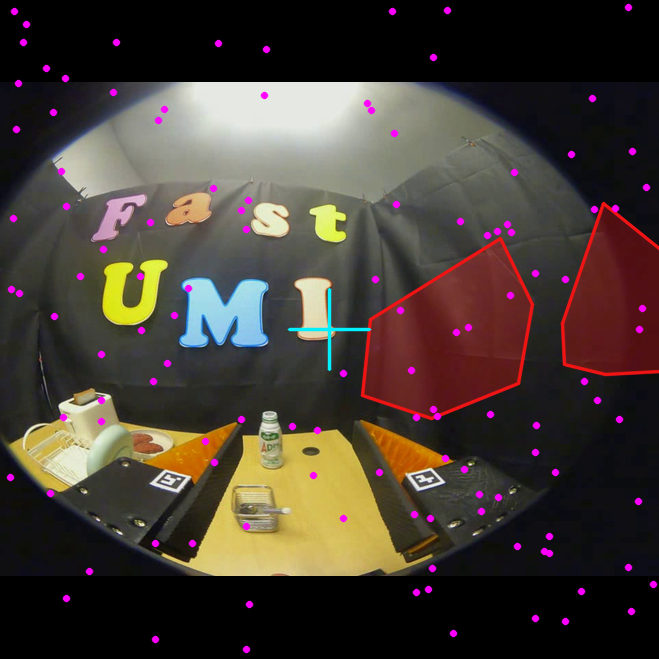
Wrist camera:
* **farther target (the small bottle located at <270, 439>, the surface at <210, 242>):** The surface at <210, 242>
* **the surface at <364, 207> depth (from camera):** 110.7 centimetres
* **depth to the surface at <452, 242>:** 71.1 centimetres
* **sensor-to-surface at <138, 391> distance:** 60.8 centimetres
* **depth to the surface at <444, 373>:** 70.1 centimetres
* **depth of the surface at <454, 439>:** 59.5 centimetres
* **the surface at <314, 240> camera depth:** 99.8 centimetres
